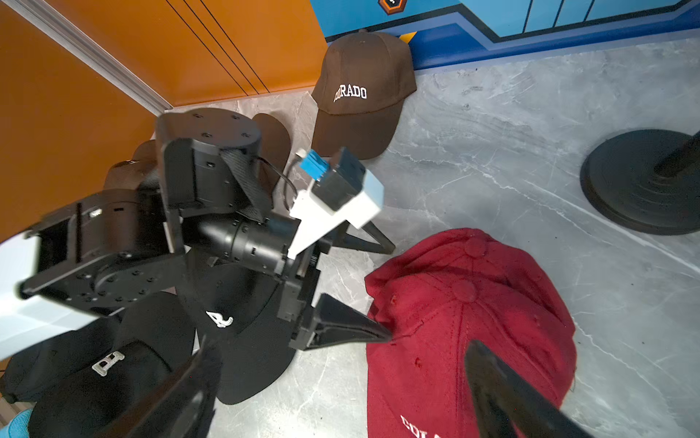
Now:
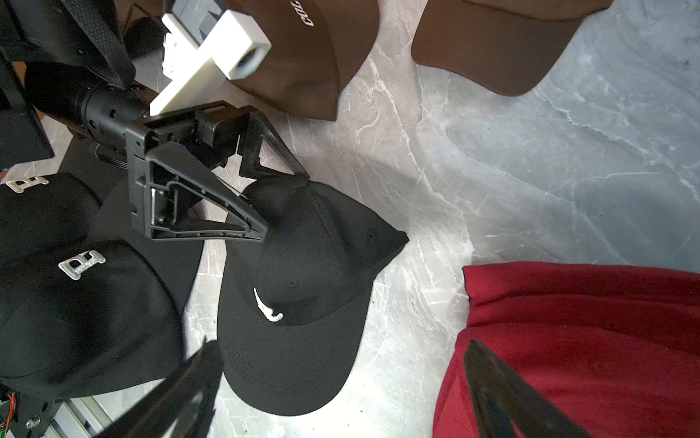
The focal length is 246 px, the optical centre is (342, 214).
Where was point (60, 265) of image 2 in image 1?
[93, 367]
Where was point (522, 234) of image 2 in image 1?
[401, 242]
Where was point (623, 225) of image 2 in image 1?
[459, 214]
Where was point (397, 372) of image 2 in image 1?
[341, 375]
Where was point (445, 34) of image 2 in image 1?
[324, 135]
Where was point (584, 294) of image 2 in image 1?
[406, 265]
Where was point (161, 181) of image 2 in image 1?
moved
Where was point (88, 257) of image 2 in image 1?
[112, 357]
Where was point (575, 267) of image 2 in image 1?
[408, 251]
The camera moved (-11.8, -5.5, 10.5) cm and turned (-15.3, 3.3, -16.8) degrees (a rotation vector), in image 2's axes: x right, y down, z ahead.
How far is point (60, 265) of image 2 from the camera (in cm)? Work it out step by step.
Same point in image 1: (93, 367)
Lens distortion: small, but non-square pixels can throw off triangulation
Estimated depth: about 25.3 cm
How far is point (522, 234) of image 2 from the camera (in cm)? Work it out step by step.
Same point in image 1: (401, 242)
Lens distortion: small
With the camera's turn undone = (401, 242) rotated by (15.3, -3.3, 16.8) degrees = (385, 191)
Disparity in x = 385 - 522 = -137 px
Pixels from centre = 385 - 342 = 43 px
Depth = (focal length * move right - pixels from centre * move ahead) / disparity = (246 * (-11.8) - 43 * 10.5) / (-137) = (-2902.8 - 451.5) / (-137) = -3354.3 / (-137) = 24.5 cm
